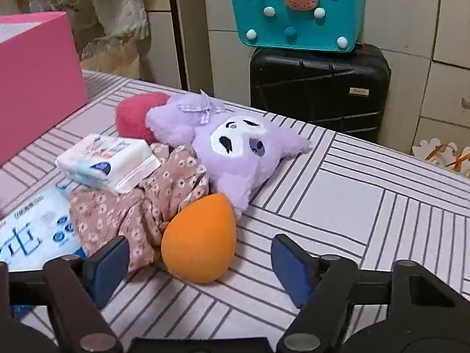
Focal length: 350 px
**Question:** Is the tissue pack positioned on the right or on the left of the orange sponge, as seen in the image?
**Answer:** left

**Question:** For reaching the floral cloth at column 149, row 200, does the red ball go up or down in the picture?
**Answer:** down

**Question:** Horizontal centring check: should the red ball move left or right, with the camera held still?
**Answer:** right

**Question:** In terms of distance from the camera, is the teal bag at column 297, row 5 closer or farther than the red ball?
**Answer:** farther

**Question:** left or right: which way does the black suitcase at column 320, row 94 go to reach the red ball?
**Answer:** left

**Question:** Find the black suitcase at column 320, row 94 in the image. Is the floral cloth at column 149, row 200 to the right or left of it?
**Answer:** left

